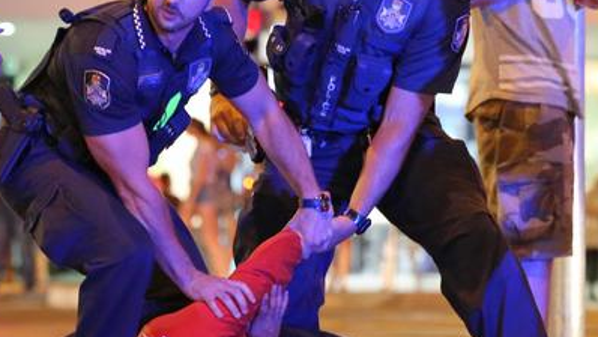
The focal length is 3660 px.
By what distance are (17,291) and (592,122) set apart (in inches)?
504

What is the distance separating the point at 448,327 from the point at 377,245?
18746 millimetres

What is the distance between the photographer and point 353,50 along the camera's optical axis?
11901mm

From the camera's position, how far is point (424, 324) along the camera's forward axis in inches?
1174

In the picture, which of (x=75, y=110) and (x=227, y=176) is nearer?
(x=75, y=110)

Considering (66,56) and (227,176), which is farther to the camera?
(227,176)

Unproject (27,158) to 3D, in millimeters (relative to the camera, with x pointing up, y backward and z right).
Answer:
(30, -11271, -833)

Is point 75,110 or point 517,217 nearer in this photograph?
point 75,110

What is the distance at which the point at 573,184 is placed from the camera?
1328 centimetres

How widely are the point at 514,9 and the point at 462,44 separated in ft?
3.91

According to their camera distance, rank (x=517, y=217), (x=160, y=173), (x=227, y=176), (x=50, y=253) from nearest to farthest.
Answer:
(x=50, y=253), (x=517, y=217), (x=227, y=176), (x=160, y=173)

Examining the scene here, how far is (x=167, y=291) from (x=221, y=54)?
84cm

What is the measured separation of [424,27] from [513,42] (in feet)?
4.37

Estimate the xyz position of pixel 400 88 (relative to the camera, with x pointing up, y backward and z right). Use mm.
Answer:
(262, -11959, 331)

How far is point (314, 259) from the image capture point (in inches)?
484

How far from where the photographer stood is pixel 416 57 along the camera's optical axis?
39.2 feet

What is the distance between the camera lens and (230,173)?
34.3 metres

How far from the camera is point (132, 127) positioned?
10937 mm

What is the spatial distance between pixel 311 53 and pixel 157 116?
0.90 metres

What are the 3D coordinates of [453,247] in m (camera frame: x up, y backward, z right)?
(-0.25, -11.60, 0.49)

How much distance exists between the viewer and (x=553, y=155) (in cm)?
1307

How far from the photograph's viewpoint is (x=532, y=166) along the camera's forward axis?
1305cm

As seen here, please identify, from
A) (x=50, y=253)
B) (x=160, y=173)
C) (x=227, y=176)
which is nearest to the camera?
(x=50, y=253)
